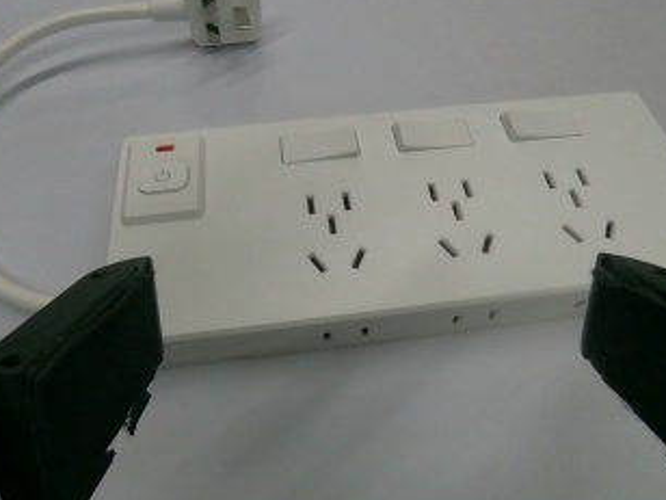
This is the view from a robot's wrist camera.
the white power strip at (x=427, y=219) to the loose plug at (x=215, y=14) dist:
15.2 cm
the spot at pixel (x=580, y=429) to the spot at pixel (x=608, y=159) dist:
10.0 cm
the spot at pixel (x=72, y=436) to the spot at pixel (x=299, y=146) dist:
13.5 cm
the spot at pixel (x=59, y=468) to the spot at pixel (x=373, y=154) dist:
14.4 cm
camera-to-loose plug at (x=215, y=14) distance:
22.8 cm
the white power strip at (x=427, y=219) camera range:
16.5 cm
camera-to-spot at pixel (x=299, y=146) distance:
17.9 cm
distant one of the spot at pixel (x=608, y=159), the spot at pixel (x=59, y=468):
the spot at pixel (x=608, y=159)
